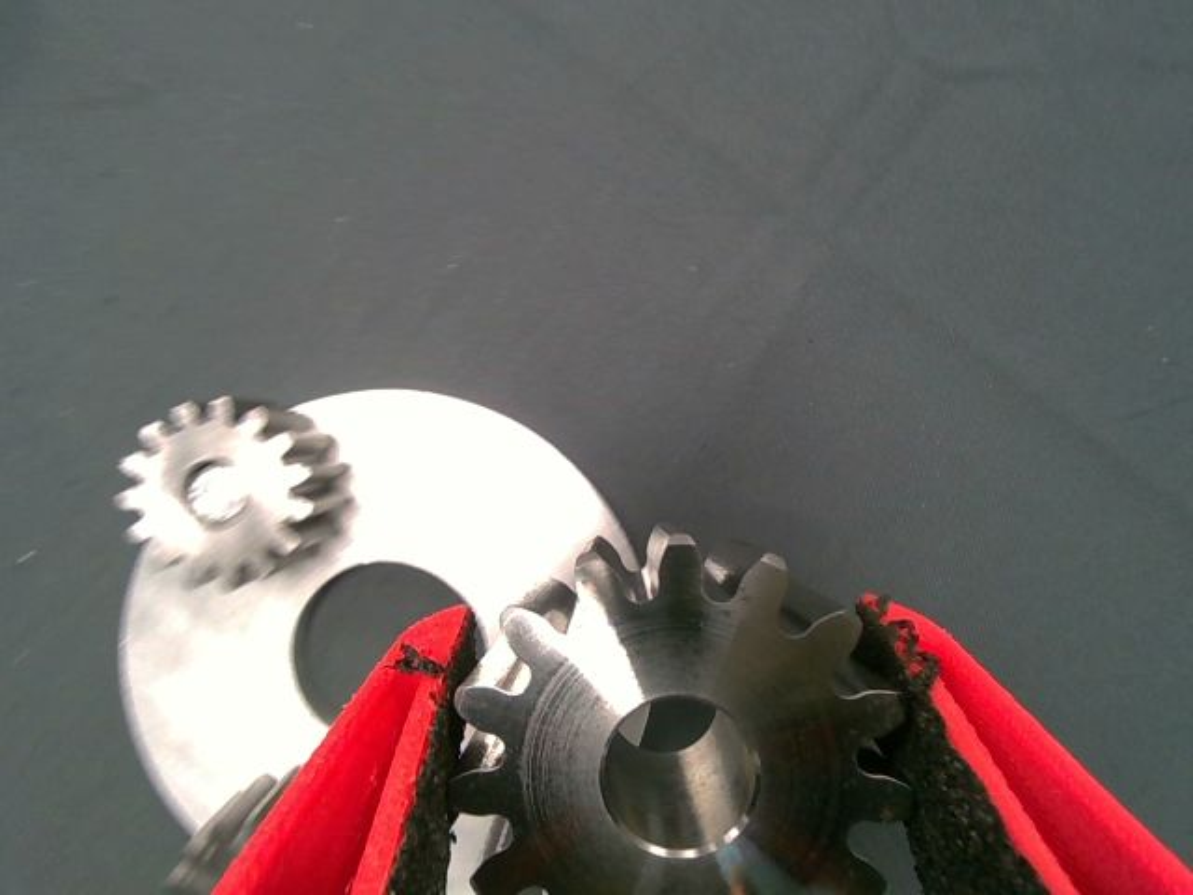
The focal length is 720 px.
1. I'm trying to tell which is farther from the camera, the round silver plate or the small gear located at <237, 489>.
The round silver plate
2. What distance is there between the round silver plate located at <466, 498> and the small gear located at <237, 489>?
5.3 cm
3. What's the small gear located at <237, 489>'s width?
4.6 cm
